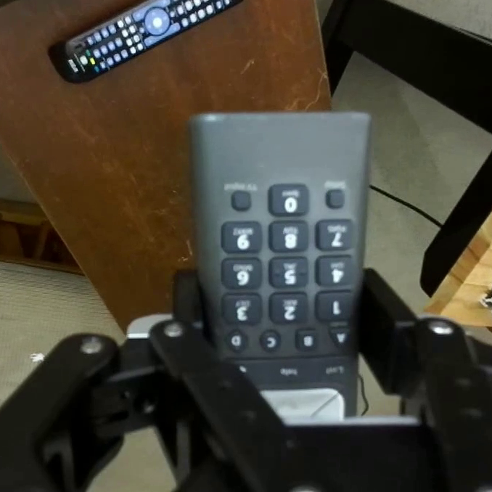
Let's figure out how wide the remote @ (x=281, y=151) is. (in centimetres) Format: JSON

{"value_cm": 4.6}

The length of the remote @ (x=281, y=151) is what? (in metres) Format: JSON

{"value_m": 0.078}

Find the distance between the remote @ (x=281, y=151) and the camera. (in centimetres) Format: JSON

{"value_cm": 13.7}

